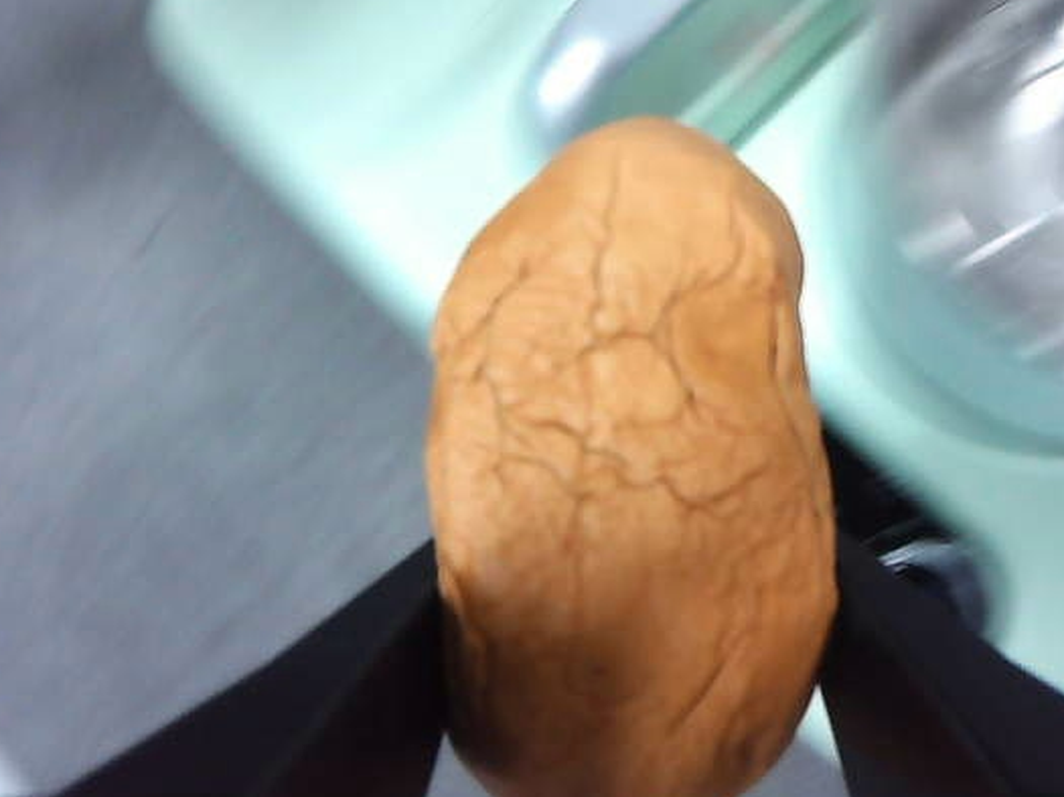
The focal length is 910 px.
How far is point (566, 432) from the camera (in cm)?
9.8
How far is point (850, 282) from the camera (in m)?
0.262
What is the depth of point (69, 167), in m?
0.371
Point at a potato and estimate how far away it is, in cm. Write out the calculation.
Pixel: (627, 463)
Opposite edges: (428, 493), (825, 456)
Apparent size = sqrt((825 - 428)^2 + (493 - 456)^2) = 399 px
Real size ≈ 4.6 cm
Distance from the camera = focal length * real size / apparent size = 910 * 4.6 / 399 = 10.5 cm
